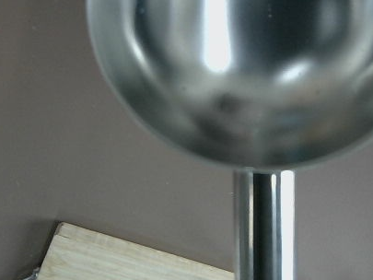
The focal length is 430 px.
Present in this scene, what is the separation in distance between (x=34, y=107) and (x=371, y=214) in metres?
0.308

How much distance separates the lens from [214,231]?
1.328 ft

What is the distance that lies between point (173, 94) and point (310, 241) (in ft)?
1.075

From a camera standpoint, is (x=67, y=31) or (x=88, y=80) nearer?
(x=67, y=31)

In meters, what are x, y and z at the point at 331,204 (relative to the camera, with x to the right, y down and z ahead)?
(0.133, 0.059, 0.382)

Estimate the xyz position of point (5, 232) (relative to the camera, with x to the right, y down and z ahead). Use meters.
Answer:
(-0.166, 0.085, 0.413)

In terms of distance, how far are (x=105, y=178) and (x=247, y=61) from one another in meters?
0.268

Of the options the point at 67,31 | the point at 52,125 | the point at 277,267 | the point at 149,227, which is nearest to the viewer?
the point at 277,267

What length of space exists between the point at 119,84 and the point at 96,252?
0.997 feet

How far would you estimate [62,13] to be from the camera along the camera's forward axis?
11.76 inches

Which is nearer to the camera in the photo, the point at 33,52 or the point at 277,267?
the point at 277,267

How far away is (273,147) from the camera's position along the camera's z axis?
0.382 ft

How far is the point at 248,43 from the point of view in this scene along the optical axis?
12.8 centimetres

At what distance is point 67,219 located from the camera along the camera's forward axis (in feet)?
1.319

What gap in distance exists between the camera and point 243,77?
12.7 centimetres

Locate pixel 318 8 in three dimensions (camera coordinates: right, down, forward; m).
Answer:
(0.041, -0.041, 0.127)

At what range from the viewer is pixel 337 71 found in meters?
0.126

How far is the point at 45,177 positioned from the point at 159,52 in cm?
27.8

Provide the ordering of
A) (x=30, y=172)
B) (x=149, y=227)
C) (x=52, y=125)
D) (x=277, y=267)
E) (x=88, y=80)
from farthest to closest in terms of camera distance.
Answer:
1. (x=149, y=227)
2. (x=30, y=172)
3. (x=52, y=125)
4. (x=88, y=80)
5. (x=277, y=267)

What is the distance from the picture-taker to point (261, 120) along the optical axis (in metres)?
0.122

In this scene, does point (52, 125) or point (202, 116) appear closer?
point (202, 116)

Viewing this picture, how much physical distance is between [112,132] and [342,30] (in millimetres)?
248

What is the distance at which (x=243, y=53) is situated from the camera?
0.128 metres
